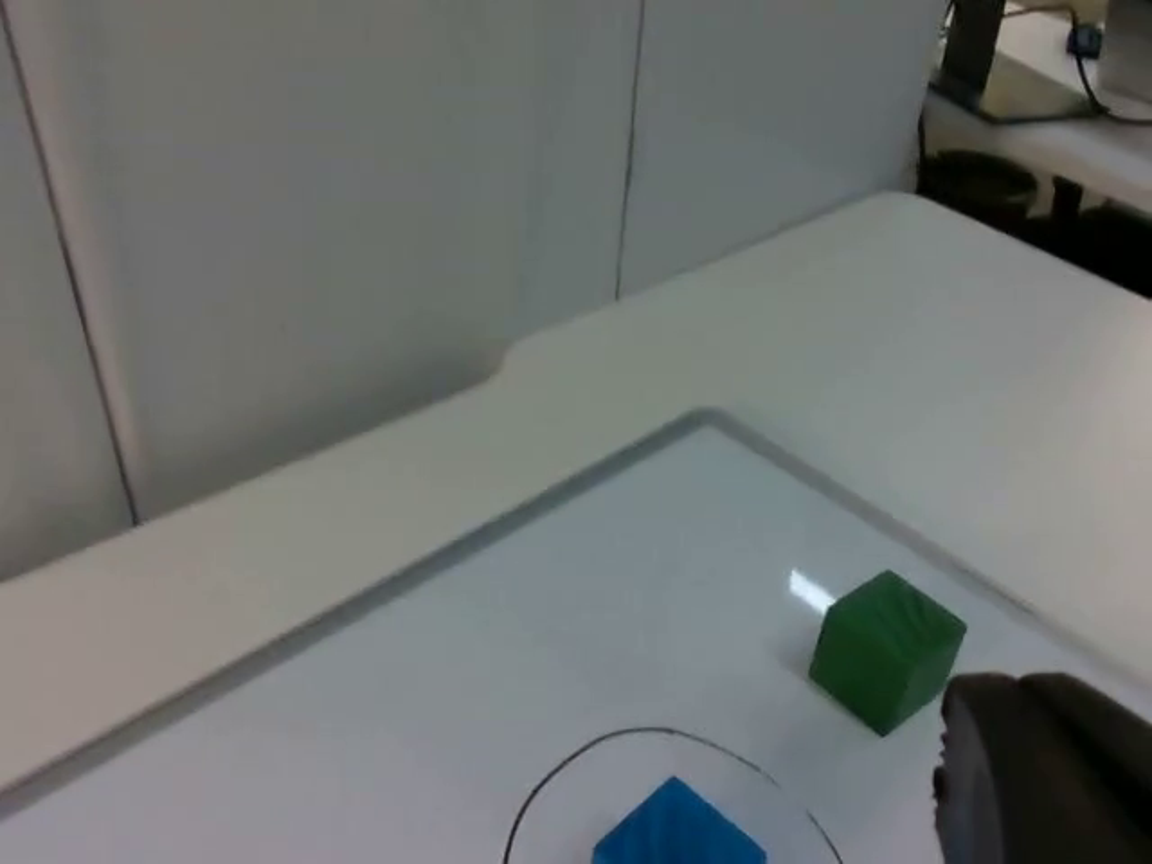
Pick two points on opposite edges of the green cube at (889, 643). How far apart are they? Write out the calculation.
Real size ≈ 6.8 cm
Opposite edges: (842, 703), (926, 597)
Size in pixels = √((926 − 842)² + (703 − 597)²) = 135 px
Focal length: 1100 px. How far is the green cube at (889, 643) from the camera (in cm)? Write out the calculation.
Depth = focal length × real size / size in pixels = 1100 × 6.8 / 135 = 55.4 cm
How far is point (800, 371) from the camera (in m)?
0.824
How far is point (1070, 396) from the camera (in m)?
0.822
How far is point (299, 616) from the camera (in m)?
0.592
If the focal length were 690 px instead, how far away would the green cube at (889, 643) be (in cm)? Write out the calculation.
Depth = focal length × real size / size in pixels = 690 × 6.8 / 135 = 34.8 cm
